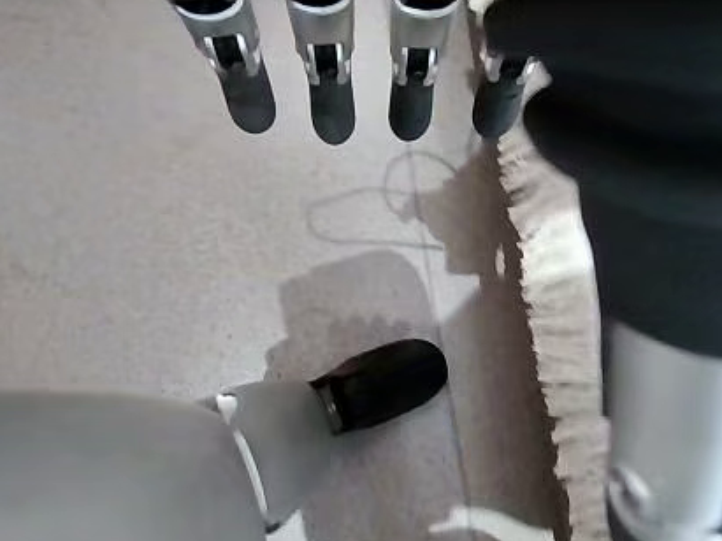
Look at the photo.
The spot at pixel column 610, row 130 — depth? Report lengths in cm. From the lens, the spot at pixel column 610, row 130 is about 7.3 centimetres away.
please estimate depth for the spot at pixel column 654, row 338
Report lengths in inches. The range from the camera to the spot at pixel column 654, row 338 is 3.6 inches.
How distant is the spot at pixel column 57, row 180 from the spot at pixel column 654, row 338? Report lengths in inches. Going straight from the spot at pixel column 654, row 338 to the spot at pixel column 57, row 180 covers 24.7 inches.
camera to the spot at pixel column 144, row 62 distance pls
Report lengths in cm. The range from the camera to the spot at pixel column 144, row 62 is 60.0 centimetres.
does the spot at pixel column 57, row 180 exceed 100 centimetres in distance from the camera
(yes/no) no
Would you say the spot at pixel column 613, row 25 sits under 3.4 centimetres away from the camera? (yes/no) no
